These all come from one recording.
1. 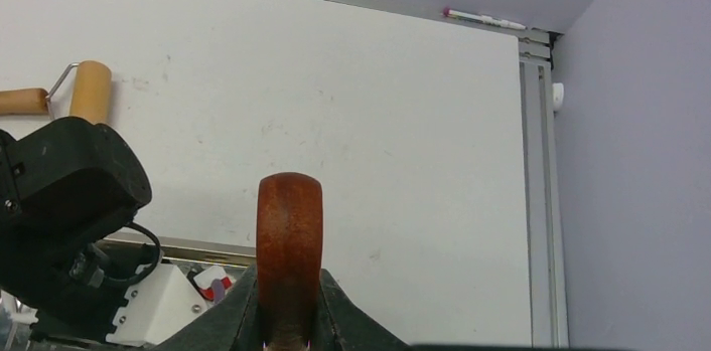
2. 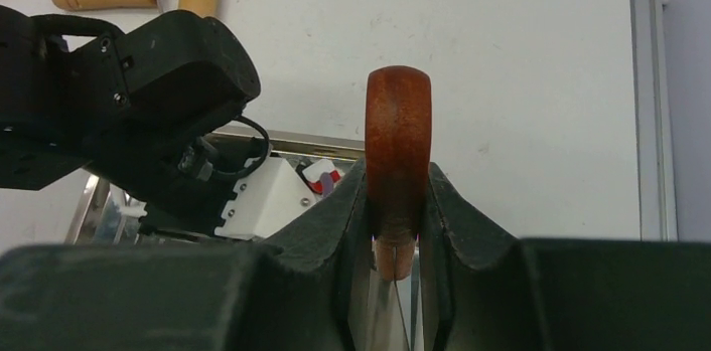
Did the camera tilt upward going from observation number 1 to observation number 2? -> no
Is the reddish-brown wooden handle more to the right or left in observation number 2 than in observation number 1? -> right
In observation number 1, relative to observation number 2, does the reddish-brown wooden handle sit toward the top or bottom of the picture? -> bottom
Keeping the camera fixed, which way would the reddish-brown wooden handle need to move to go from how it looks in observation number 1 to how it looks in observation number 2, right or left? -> right
